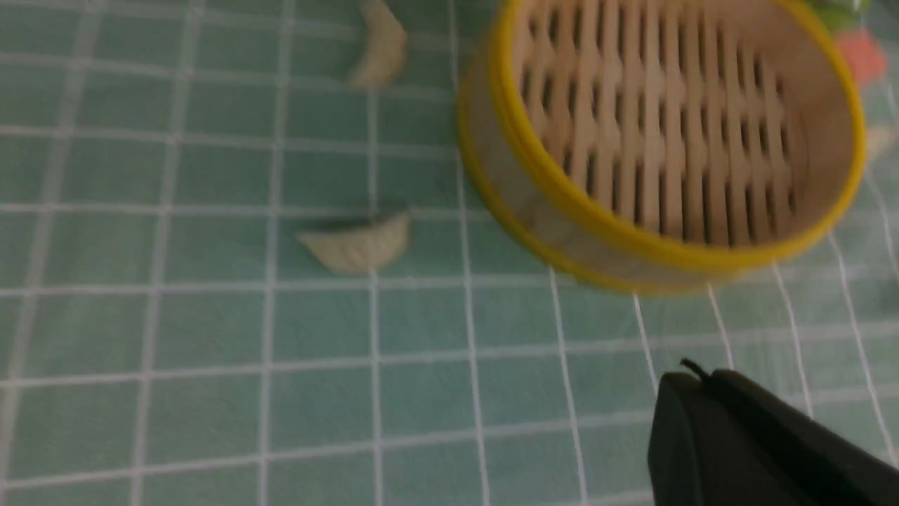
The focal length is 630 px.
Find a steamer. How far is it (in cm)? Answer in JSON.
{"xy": [633, 242], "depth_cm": 30.2}
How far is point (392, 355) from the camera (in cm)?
31.1
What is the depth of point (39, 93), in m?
0.313
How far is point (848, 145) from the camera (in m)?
0.368
